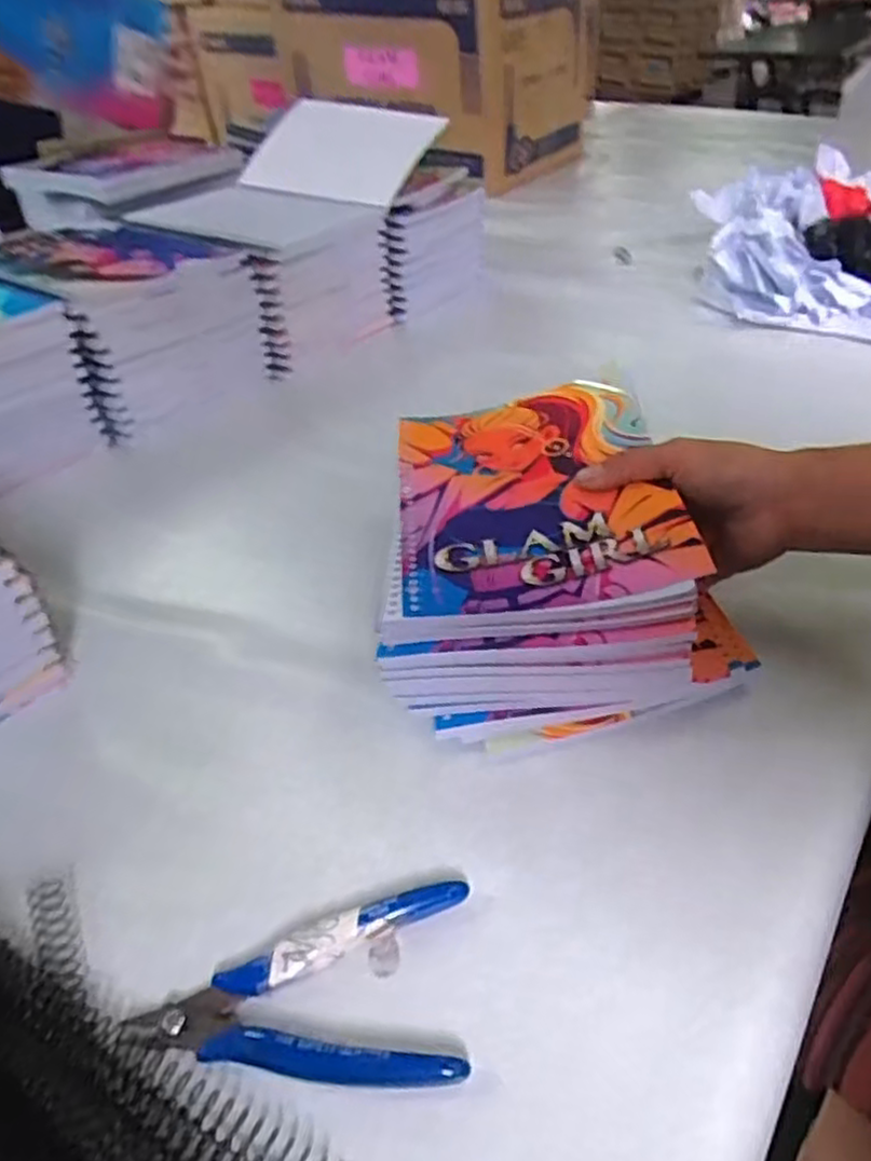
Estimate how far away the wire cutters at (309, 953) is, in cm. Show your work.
Edges: (123, 1027), (469, 883)
True span ≈ 13.4 cm
Span in the image = √((469 - 123)² + (1027 - 883)²) = 375 px
Focal length ≈ 770 px
Distance from the camera = focal length × true span / span in the image = 770 × 13.4 / 375 = 27.5 cm
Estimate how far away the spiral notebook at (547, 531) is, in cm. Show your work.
Edges: (395, 560), (712, 560)
True span ≈ 17.3 cm
Span in the image = 712 - 395 = 317 px
Distance from the camera = focal length × true span / span in the image = 770 × 17.3 / 317 = 42.0 cm
